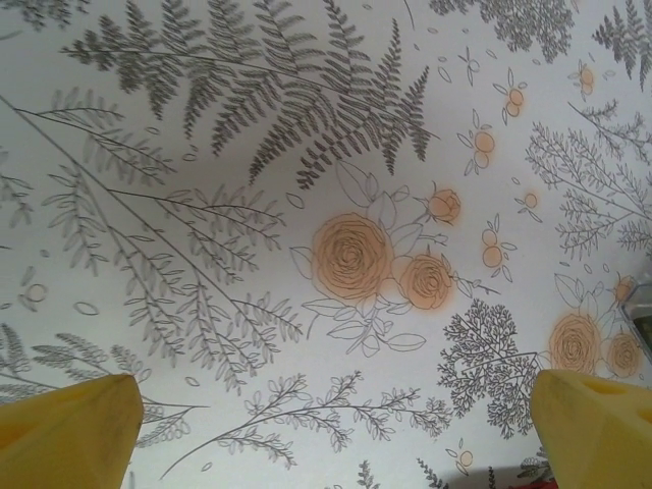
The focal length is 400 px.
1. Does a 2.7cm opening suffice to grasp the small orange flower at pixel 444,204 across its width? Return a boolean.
True
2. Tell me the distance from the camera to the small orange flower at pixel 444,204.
I'd say 20.0cm.
